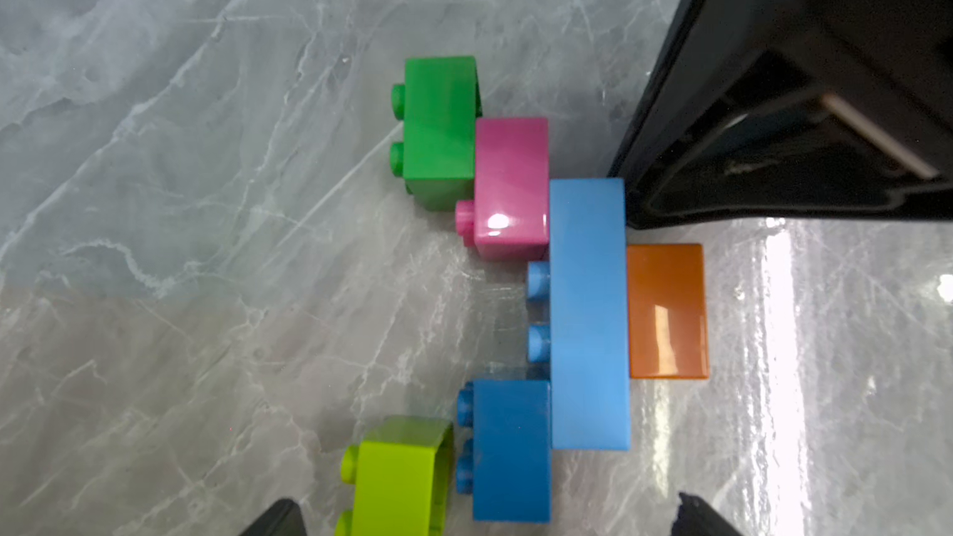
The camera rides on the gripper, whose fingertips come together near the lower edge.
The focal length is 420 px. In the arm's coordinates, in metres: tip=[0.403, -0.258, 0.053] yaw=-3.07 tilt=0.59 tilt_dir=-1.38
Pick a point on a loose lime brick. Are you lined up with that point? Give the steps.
Loose lime brick: at (397, 503)
Where the gripper would land: (494, 505)
Error right in the image: about -0.024 m
Error up in the image: about 0.000 m
Image right, in the arm's axes = (cos(yaw), sin(yaw)) = (cos(-3.07), sin(-3.07)) = (-0.997, -0.072)
Image up, in the arm's axes = (-sin(yaw), cos(yaw)) = (0.072, -0.997)
Move = error right * image right + error up * image up = -0.024 * (-0.997, -0.072) + 0.000 * (0.072, -0.997) = (0.024, 0.002) m
Goal = tip + move = (0.403, -0.258) + (0.024, 0.002) = (0.427, -0.256) m
Distance to move = sqrt(0.024^2 + 0.002^2) = 0.024 m
Lined up (within 0.02 m)? 0.024 >= 0.02, so no
